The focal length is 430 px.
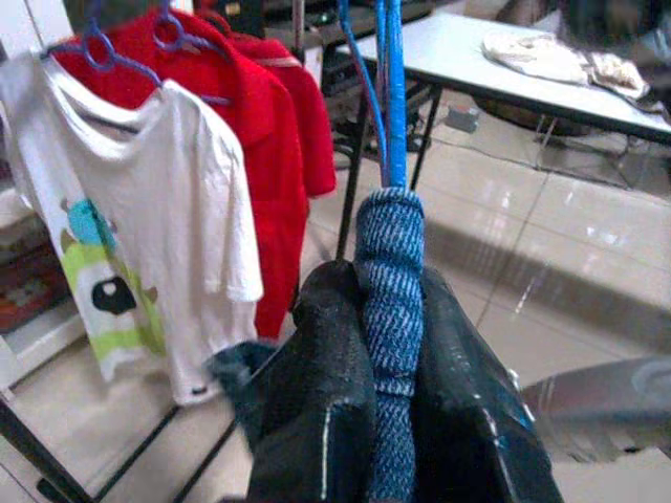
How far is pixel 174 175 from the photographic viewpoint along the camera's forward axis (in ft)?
1.903

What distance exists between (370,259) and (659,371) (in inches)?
21.66

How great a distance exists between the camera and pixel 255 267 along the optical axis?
2.181ft

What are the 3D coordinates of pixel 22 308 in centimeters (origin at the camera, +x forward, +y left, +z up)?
(106.8, 80.1, -14.6)

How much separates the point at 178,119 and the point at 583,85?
898 mm

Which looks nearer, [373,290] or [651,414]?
[373,290]

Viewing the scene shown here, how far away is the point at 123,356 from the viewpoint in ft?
2.612

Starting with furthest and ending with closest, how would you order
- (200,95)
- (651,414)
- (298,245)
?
(298,245) → (200,95) → (651,414)

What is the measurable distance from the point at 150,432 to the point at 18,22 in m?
0.870

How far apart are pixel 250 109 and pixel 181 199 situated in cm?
16.1

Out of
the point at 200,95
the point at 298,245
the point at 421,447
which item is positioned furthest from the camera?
the point at 298,245

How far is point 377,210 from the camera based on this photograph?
7.6cm

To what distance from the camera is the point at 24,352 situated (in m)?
1.018

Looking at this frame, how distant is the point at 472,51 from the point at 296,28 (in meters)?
0.538

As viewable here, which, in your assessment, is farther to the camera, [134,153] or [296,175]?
[296,175]

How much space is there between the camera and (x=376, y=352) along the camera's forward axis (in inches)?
2.59

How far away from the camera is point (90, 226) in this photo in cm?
61.6

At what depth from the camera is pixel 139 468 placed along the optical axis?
935 mm

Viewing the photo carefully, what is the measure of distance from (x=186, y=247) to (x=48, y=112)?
24.7cm

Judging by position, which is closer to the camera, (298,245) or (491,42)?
(298,245)

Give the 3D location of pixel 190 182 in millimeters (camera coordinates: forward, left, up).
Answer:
(592, 206, 96)

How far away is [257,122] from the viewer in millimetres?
608

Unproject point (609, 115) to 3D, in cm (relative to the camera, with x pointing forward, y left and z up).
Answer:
(84.0, -54.9, 27.4)
